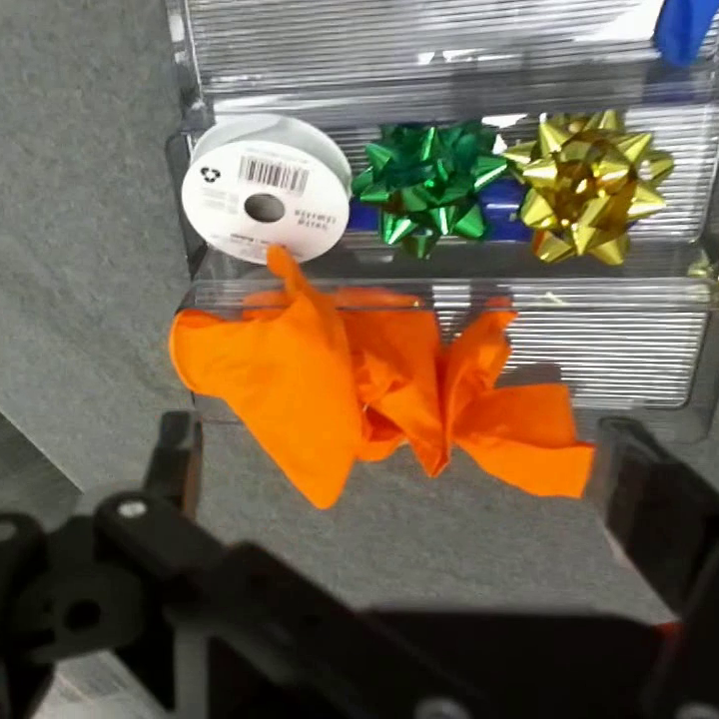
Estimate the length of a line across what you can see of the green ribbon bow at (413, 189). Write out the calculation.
True span ~ 5.9 cm
Opposite edges: (354, 194), (487, 185)
Span in pixels = sqrt((487 - 354)**2 + (194 - 185)**2) = 133 px
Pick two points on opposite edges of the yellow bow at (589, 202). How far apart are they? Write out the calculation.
True span ~ 6.0 cm
Opposite edges: (589, 116), (589, 255)
Span in pixels = 255 - 116 = 139 px
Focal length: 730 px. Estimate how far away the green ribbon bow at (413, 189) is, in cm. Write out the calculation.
Depth = focal length * true span / span in pixels = 730 * 5.9 / 133 = 32.4 cm
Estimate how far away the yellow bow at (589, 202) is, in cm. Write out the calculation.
Depth = focal length * true span / span in pixels = 730 * 6.0 / 139 = 31.5 cm
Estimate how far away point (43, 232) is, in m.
0.47
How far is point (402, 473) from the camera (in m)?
0.53
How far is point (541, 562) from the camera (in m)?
0.55
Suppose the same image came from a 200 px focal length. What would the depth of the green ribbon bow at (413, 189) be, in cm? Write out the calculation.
Depth = focal length * true span / span in pixels = 200 * 5.9 / 133 = 8.9 cm
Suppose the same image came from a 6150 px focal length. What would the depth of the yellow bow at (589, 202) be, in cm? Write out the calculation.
Depth = focal length * true span / span in pixels = 6150 * 6.0 / 139 = 265.5 cm
